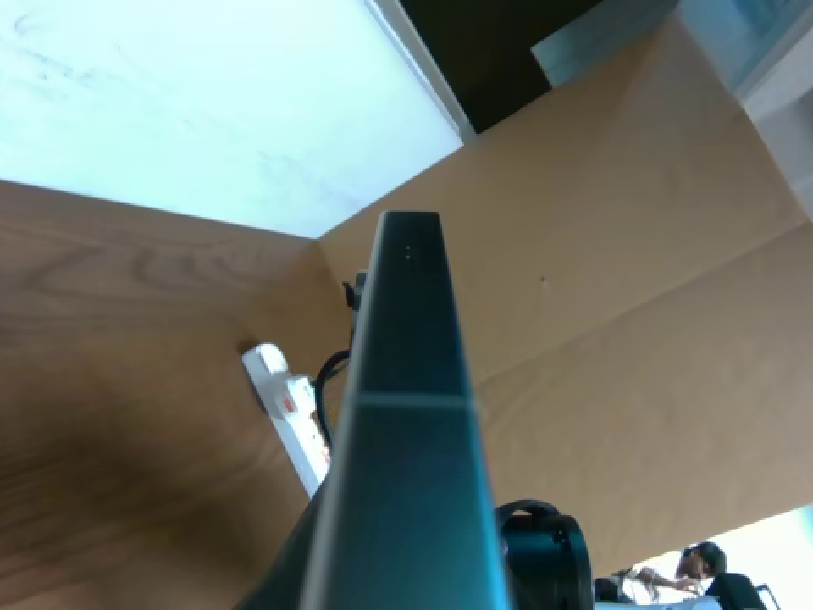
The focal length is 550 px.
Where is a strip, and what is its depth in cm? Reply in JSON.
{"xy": [293, 415], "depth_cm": 68.5}
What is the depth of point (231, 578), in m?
0.509
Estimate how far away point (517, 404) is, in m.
1.016
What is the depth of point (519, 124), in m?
1.003
